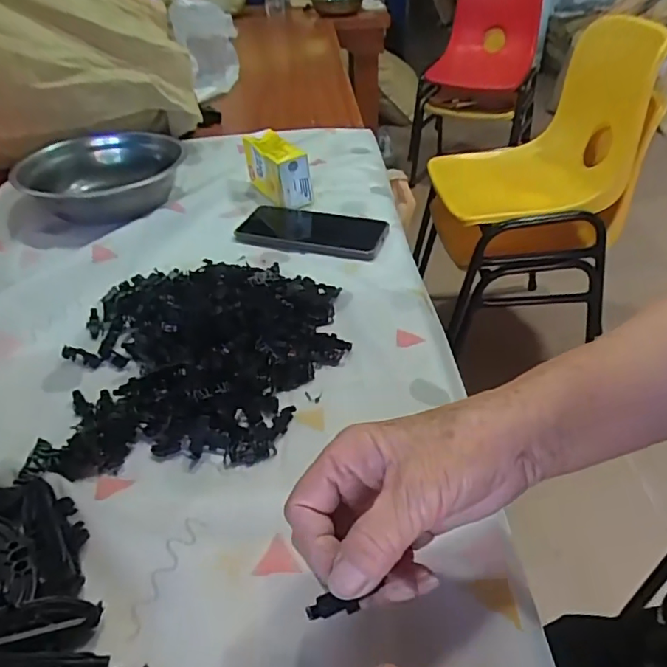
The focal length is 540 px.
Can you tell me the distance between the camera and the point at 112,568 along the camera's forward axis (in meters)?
0.310

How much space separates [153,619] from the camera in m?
0.285

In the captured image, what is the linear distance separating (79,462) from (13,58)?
595 mm

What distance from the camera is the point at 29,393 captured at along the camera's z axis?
1.409ft

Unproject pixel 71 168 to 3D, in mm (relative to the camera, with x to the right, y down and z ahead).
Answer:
(-339, -214, 700)

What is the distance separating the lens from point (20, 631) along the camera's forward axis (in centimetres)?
26.4

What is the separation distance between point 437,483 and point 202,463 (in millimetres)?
200

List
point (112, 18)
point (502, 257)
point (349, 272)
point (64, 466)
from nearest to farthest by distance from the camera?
1. point (64, 466)
2. point (349, 272)
3. point (112, 18)
4. point (502, 257)

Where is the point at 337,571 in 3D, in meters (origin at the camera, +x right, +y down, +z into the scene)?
(0.002, 0.101, 0.230)

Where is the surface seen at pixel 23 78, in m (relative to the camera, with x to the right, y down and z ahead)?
(-0.403, -0.331, 0.700)

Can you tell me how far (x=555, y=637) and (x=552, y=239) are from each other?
0.815m

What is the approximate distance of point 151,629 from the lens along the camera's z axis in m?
0.282

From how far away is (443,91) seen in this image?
184.1 centimetres

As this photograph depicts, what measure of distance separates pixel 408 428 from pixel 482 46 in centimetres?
191.0

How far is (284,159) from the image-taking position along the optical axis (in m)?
0.632

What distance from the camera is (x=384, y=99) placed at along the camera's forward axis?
2432 mm

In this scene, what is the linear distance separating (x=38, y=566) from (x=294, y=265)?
34.0 centimetres

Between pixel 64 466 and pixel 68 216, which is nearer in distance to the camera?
pixel 64 466

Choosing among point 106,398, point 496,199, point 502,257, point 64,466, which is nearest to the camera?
point 64,466

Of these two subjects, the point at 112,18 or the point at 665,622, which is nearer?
the point at 665,622

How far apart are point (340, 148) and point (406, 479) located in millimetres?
657

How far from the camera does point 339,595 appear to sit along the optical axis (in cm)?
22.7

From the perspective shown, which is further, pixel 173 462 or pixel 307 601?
pixel 173 462
